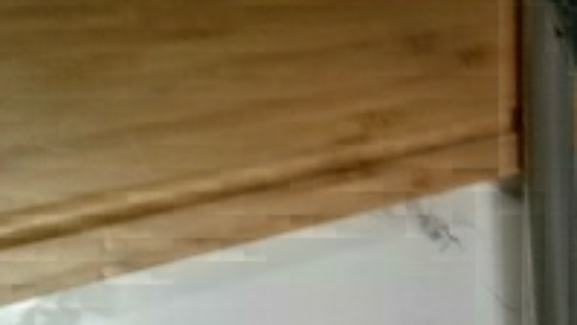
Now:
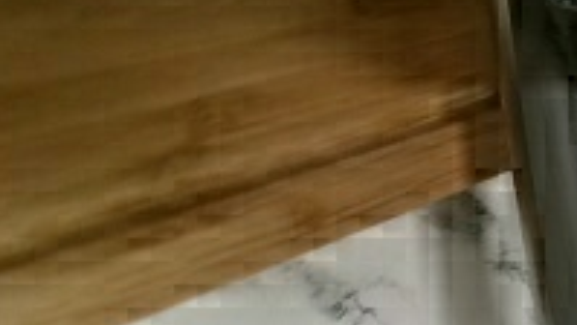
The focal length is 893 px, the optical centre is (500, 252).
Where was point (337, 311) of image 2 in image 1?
[435, 236]
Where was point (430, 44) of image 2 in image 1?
[508, 82]
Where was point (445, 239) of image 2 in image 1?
[507, 201]
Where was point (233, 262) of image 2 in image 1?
[375, 200]
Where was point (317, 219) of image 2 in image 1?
[426, 180]
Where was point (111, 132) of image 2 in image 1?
[321, 124]
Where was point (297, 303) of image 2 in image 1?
[411, 227]
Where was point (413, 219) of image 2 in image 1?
[487, 185]
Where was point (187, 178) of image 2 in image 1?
[356, 152]
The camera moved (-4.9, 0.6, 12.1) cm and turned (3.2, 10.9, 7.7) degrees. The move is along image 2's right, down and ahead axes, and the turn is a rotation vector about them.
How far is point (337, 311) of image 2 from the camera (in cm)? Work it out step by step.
In image 1: (435, 236)
Lens distortion: small
Corrected for the turn = (435, 236) rotated by (-3.2, -10.9, -7.7) degrees = (262, 307)
Shift in x = 262 - 337 = -75 px
Pixels from centre = 262 - 500 = -238 px
Depth = (focal length · move right - pixels from centre · move ahead) / shift = (893 · (-4.9) - (-238) · 12.1) / (-75) = (-4375.7 - (-2879.8)) / (-75) = -1495.9 / (-75) = 19.9 cm
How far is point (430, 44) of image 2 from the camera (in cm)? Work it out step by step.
In image 1: (508, 82)
Lens distortion: small
Corrected for the turn = (508, 82) rotated by (-3.2, -10.9, -7.7) degrees = (318, 142)
Shift in x = 318 - 430 = -112 px
Pixels from centre = 318 - 500 = -182 px
Depth = (focal length · move right - pixels from centre · move ahead) / shift = (893 · (-4.9) - (-182) · 12.1) / (-112) = (-4375.7 - (-2202.2)) / (-112) = -2173.5 / (-112) = 19.4 cm
